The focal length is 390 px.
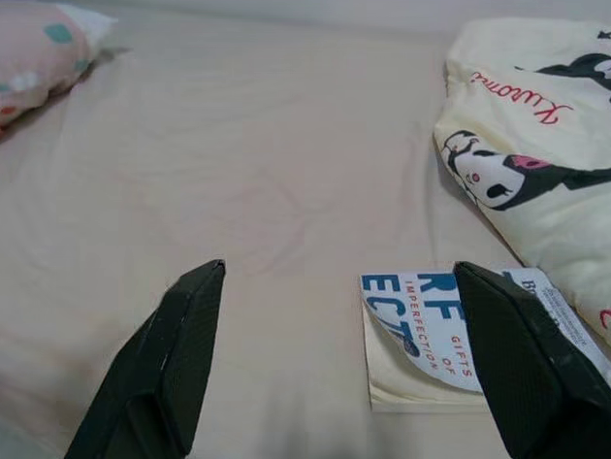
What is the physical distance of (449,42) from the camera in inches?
32.15

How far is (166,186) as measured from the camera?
1.853 ft

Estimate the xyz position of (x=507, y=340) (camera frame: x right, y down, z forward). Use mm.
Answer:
(42, 23, 83)

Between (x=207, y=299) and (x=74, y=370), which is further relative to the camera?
(x=74, y=370)

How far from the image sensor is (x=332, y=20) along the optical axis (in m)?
0.892

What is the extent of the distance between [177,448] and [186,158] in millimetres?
571

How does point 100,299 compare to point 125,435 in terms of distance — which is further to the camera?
point 100,299

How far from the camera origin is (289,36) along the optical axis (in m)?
0.871

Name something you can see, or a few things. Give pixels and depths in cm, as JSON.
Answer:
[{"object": "book", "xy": [451, 322], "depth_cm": 38.2}]

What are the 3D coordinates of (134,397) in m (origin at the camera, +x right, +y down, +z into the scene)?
(-0.028, 0.027, 0.064)

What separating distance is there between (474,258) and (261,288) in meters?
0.241

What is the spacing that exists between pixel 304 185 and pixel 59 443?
38.8 cm

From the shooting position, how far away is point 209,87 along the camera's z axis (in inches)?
29.71

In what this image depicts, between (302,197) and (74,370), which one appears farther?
(302,197)

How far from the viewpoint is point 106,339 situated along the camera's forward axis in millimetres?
422

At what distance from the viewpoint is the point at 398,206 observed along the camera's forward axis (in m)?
0.511

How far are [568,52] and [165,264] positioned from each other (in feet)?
2.254

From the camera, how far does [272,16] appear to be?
0.929 metres
